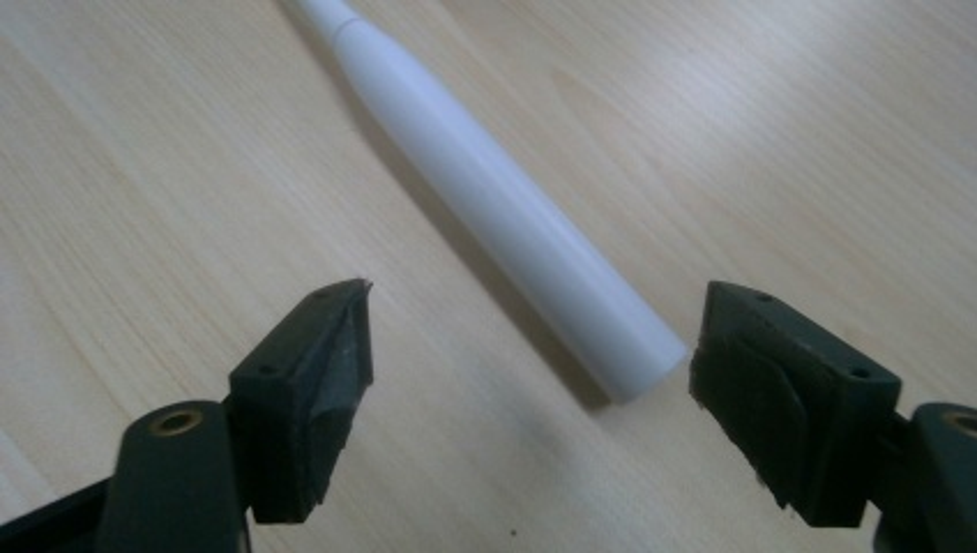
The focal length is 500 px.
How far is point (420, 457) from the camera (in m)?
0.139
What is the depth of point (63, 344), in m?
0.132
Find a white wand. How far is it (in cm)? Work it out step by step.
Position in the image: (508, 213)
Edge pixels: (451, 211), (510, 156)
Apparent span = √((510 - 451)² + (211 - 156)²) = 81 px
Physical span ≈ 2.5 cm
Depth = focal length × physical span / apparent span = 500 × 2.5 / 81 = 15.4 cm
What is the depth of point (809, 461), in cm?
7.0
